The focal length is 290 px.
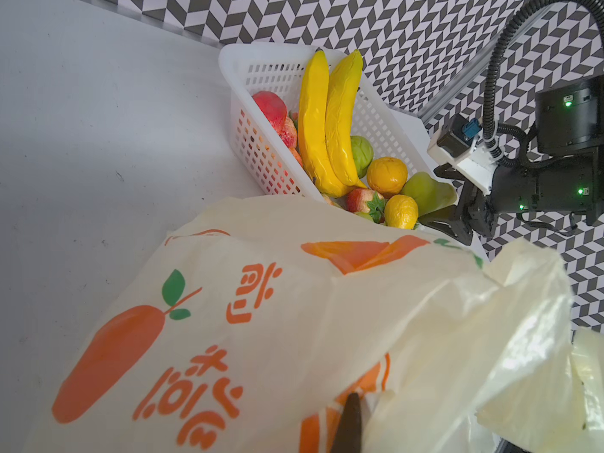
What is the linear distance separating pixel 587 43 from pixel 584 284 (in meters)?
0.509

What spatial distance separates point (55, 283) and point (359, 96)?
445mm

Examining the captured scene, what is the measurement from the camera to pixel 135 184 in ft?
1.090

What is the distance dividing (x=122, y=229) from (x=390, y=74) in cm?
62.8

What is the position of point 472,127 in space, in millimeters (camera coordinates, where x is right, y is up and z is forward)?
(184, 100, 284)

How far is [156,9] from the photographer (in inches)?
17.87

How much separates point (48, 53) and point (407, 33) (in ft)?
1.857

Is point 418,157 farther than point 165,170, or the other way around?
point 418,157

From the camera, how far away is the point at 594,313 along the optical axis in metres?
0.555

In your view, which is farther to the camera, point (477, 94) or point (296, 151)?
point (477, 94)

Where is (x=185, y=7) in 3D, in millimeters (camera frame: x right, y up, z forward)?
(-154, 285, 461)

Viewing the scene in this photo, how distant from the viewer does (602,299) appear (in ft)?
1.777

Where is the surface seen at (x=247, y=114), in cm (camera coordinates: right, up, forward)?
(-5.1, 10.7, 32.0)

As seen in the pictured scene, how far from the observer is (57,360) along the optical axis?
9.56 inches

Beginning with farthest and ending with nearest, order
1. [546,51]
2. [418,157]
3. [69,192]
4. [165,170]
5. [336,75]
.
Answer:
[546,51], [418,157], [336,75], [165,170], [69,192]

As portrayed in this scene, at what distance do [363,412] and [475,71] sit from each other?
904 mm

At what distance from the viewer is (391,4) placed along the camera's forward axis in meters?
0.524

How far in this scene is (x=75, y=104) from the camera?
1.123 feet

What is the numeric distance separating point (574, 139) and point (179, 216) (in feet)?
1.339

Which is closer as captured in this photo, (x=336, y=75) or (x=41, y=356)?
(x=41, y=356)

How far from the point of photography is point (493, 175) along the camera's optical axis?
31.1 cm

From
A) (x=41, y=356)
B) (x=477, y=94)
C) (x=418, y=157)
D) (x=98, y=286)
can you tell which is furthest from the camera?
(x=477, y=94)

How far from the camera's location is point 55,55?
35.8 cm
